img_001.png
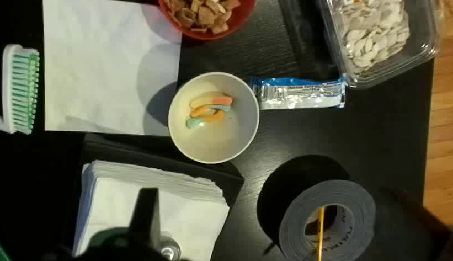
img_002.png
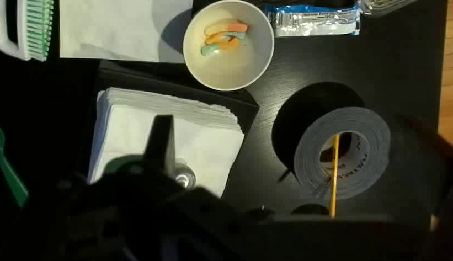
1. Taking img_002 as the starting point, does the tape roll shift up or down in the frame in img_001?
down
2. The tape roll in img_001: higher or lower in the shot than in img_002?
lower
